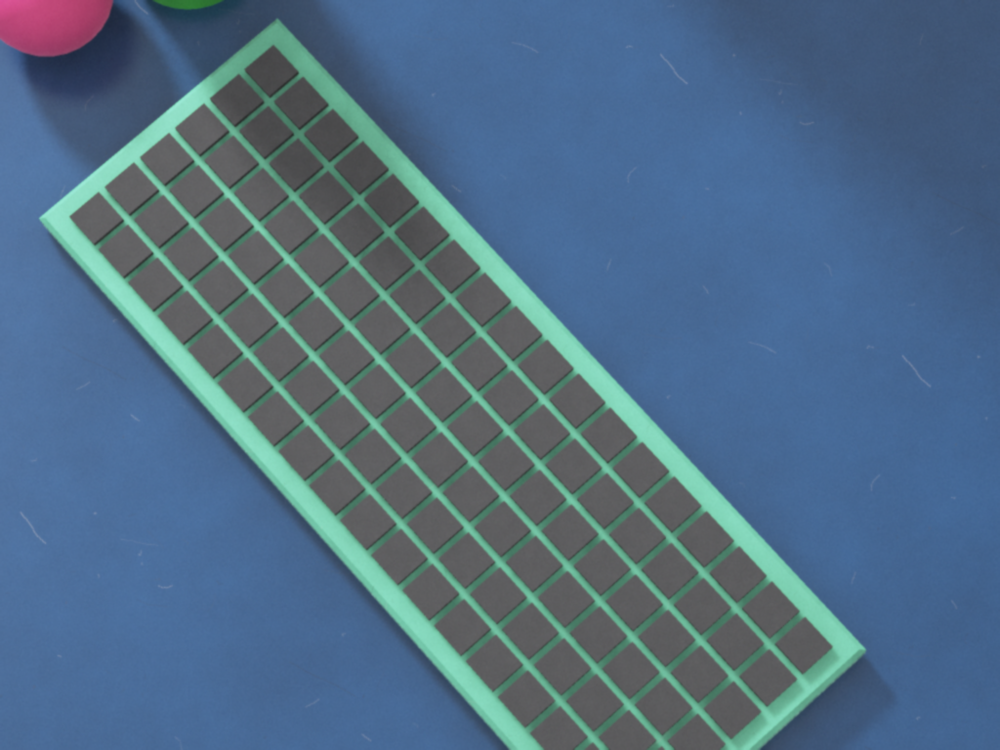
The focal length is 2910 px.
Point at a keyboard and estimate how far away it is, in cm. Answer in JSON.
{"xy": [443, 424], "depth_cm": 117.0}
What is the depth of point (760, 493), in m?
1.17
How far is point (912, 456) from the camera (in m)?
1.17
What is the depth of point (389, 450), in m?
1.17
